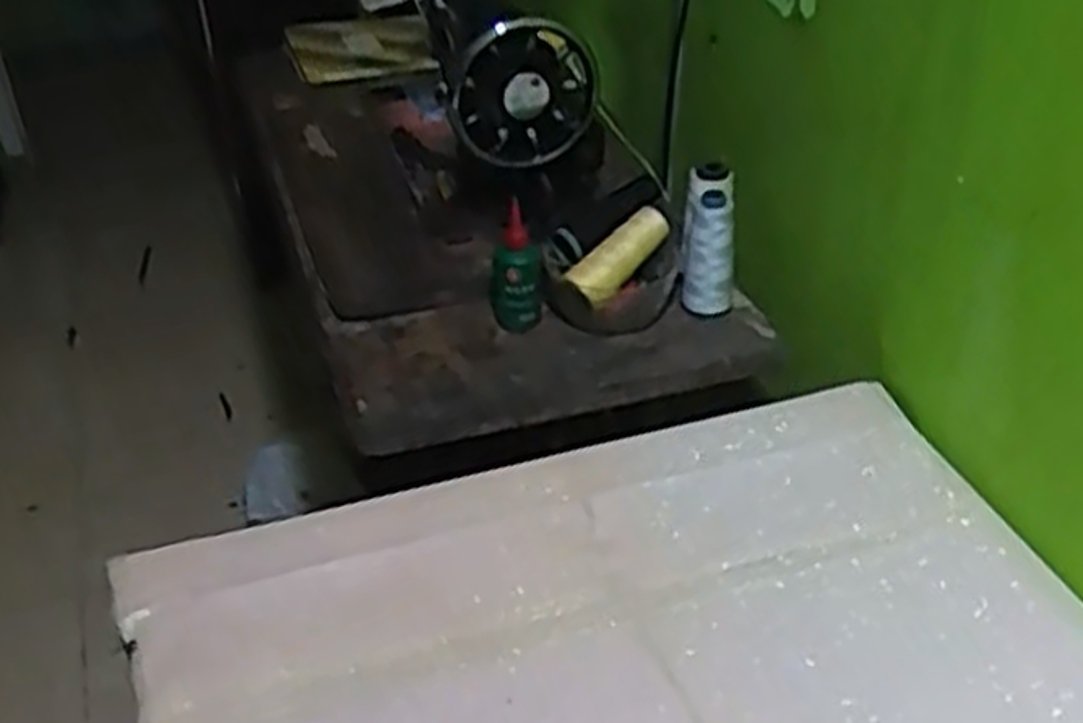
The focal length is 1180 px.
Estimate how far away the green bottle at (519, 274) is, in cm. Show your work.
Opposite edges: (516, 199), (516, 334)
Physical span ≈ 11.9 cm
Span in pixels = 334 - 199 = 135 px
Distance = focal length · physical span / span in pixels = 1180 · 11.9 / 135 = 104.0 cm
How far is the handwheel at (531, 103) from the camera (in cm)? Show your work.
Opposite edges: (521, 16), (521, 171)
Physical span ≈ 13.9 cm
Span in pixels = 171 - 16 = 155 px
Distance = focal length · physical span / span in pixels = 1180 · 13.9 / 155 = 105.8 cm
